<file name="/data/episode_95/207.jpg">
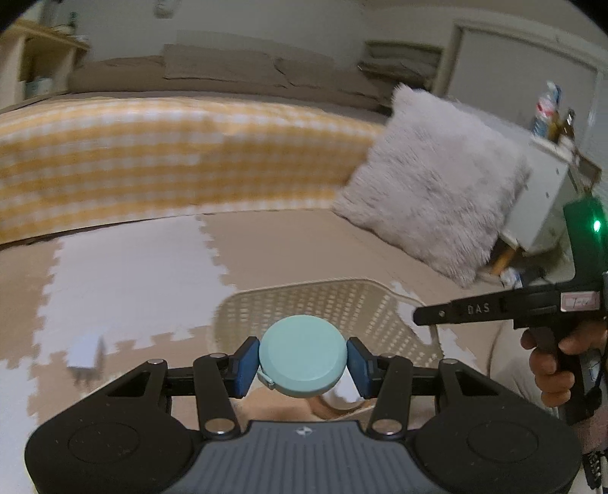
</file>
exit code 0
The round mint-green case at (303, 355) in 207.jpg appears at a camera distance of 14 centimetres.
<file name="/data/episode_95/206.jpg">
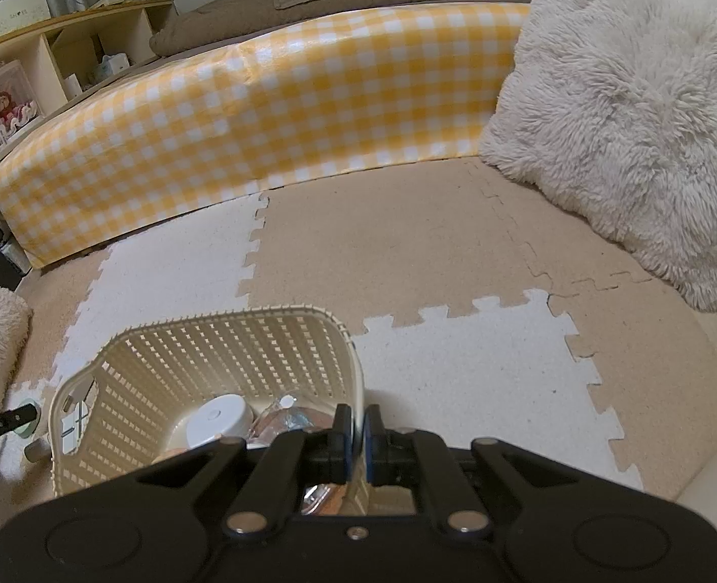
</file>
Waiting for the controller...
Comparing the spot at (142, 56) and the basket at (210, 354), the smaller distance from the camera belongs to the basket at (210, 354).
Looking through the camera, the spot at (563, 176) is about 35 centimetres away.
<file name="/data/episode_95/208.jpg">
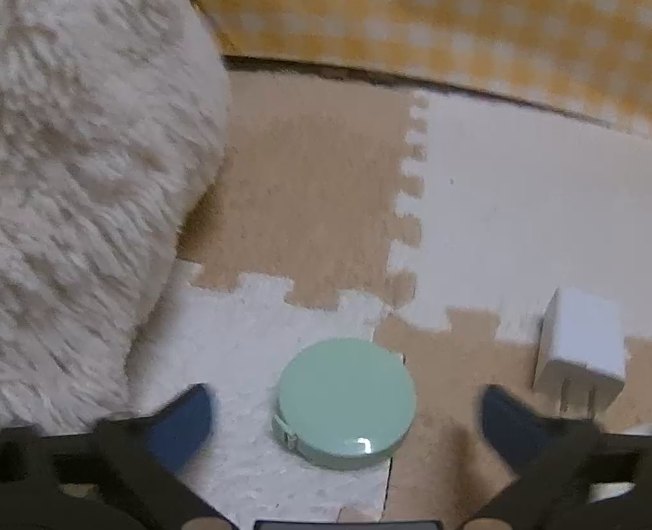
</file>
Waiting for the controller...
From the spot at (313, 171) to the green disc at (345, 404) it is 17 centimetres.
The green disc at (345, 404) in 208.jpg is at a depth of 16 centimetres.
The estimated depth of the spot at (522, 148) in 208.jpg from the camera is 35 centimetres.
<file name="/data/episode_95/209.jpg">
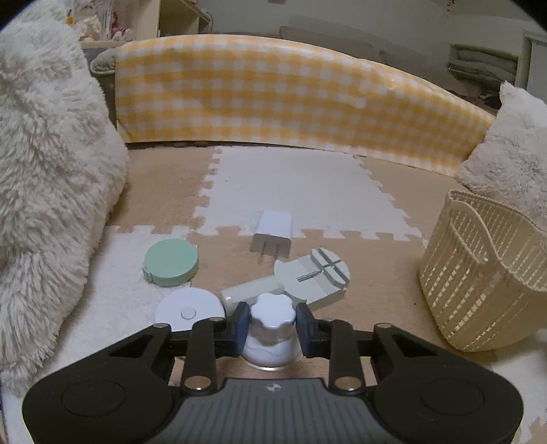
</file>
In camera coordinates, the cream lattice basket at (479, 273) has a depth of 14 centimetres.
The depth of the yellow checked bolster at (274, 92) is 41 centimetres.
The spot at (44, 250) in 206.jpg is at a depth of 53 centimetres.
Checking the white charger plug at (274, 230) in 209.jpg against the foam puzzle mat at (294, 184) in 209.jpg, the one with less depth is the white charger plug.
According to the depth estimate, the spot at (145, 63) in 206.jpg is 115 centimetres from the camera.
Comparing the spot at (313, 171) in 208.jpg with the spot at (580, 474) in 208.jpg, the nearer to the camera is the spot at (580, 474) in 208.jpg.
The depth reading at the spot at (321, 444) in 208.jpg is 15 centimetres.
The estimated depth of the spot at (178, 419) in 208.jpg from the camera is 11 centimetres.
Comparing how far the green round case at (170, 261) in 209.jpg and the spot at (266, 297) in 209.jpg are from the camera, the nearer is the spot at (266, 297) in 209.jpg.
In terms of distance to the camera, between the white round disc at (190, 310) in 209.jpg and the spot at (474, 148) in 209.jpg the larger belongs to the spot at (474, 148) in 209.jpg.
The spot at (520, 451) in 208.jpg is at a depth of 11 centimetres.
